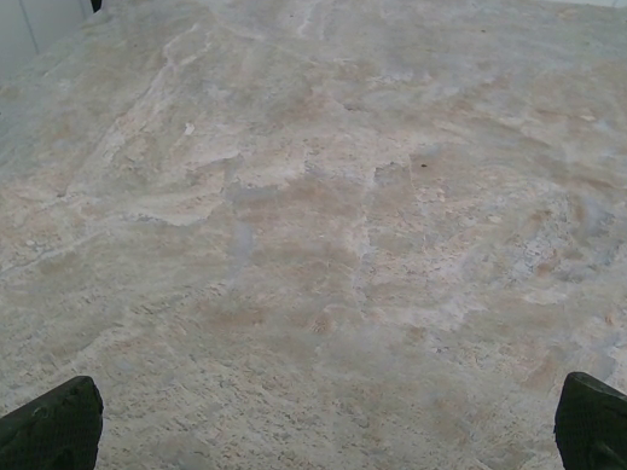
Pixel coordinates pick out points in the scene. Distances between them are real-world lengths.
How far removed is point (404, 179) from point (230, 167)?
0.086m

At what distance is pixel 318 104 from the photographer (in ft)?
0.919

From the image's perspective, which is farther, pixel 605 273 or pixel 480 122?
pixel 480 122

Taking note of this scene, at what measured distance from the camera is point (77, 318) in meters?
0.169

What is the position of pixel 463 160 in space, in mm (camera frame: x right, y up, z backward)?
(78, 39, -244)

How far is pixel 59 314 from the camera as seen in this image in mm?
170

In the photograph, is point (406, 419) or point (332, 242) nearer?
point (406, 419)

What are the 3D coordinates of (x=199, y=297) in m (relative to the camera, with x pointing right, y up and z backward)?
(-0.042, -0.023, -0.177)

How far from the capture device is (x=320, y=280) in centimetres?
18.4

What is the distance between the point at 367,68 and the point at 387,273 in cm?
18.0

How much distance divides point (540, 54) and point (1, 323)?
363 mm

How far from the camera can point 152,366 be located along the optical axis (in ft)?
0.513

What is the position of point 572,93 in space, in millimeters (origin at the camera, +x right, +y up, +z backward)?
(166, 91, -299)

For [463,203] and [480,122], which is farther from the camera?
[480,122]

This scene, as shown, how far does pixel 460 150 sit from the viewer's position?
0.250 metres

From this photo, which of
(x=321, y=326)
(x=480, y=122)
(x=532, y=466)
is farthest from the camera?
(x=480, y=122)

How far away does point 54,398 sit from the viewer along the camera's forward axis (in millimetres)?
82

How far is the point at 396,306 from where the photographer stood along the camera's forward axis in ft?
0.579

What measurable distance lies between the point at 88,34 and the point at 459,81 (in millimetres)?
263

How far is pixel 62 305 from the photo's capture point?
17.3 centimetres

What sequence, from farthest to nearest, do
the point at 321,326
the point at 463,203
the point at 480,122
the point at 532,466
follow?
1. the point at 480,122
2. the point at 463,203
3. the point at 321,326
4. the point at 532,466

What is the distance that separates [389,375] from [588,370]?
0.070 meters

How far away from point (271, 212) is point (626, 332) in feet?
0.484
